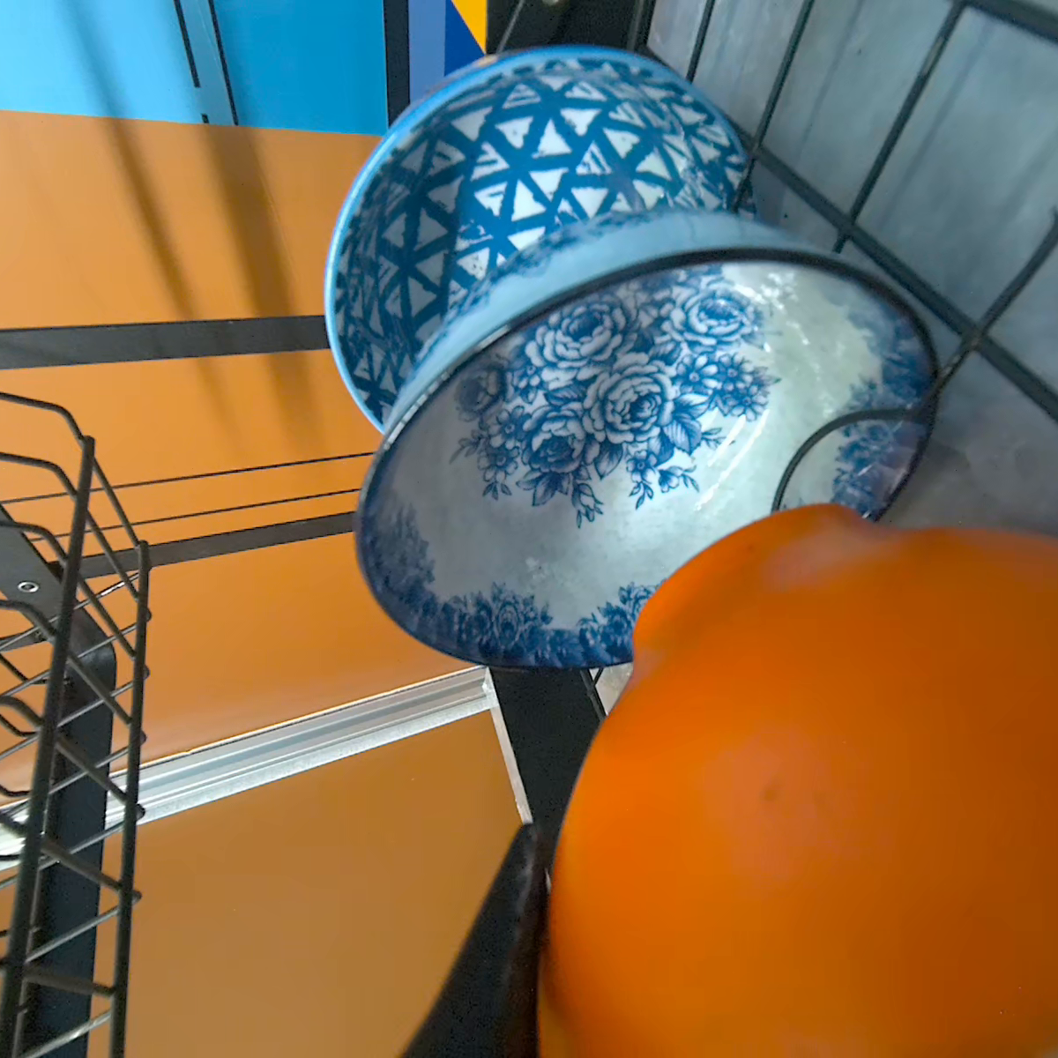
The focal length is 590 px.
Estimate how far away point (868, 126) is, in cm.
13.9
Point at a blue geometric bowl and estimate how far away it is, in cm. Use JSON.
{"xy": [507, 182], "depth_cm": 14.2}
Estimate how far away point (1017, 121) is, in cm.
11.1
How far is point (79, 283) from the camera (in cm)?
28.0
